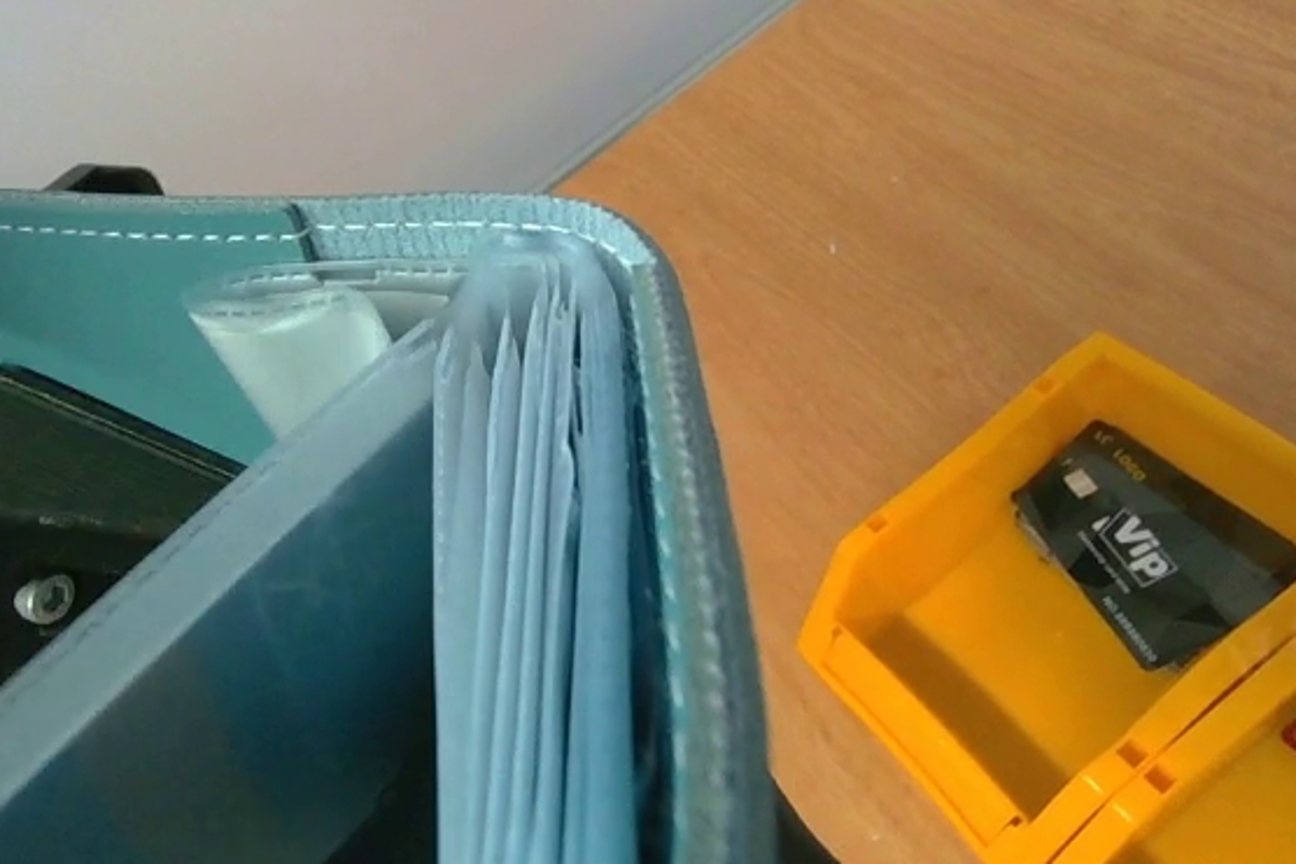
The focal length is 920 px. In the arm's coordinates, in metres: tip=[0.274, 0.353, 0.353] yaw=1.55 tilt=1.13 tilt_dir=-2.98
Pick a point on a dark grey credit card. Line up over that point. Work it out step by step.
Dark grey credit card: at (1168, 557)
Where the gripper would land: (579, 701)
Error right in the image ≈ 0.126 m
Error up in the image ≈ 0.128 m
Image right, in the arm's axes = (cos(yaw), sin(yaw)) = (cos(1.55), sin(1.55)) = (0.021, 1.000)
Image up, in the arm's axes = (-sin(yaw), cos(yaw)) = (-1.000, 0.021)
Move = error right * image right + error up * image up = 0.126 * (0.021, 1.000) + 0.128 * (-1.000, 0.021) = (-0.125, 0.129) m
Goal = tip + move = (0.274, 0.353) + (-0.125, 0.129) = (0.149, 0.482) m
Distance to move = sqrt((-0.125)^2 + 0.129^2) = 0.180 m
Lined up to begin with (within 0.02 m)? 0.180 >= 0.02, so no
